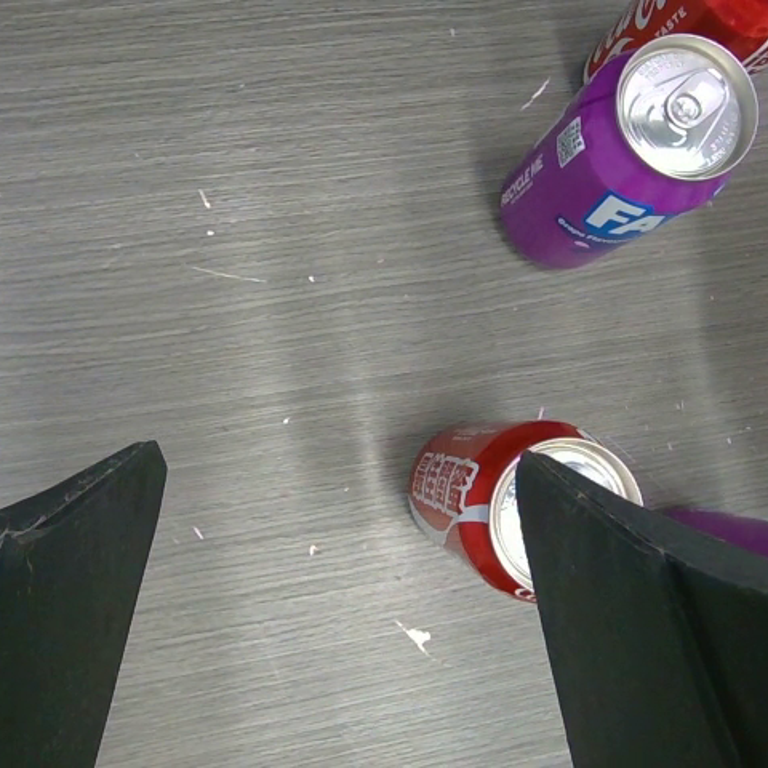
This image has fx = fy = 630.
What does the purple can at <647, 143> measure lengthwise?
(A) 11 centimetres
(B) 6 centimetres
A
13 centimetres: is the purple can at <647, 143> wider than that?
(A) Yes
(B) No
B
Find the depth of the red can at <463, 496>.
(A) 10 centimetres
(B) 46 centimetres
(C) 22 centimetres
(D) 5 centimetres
C
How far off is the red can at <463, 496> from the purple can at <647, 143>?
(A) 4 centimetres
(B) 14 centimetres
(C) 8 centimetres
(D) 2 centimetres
B
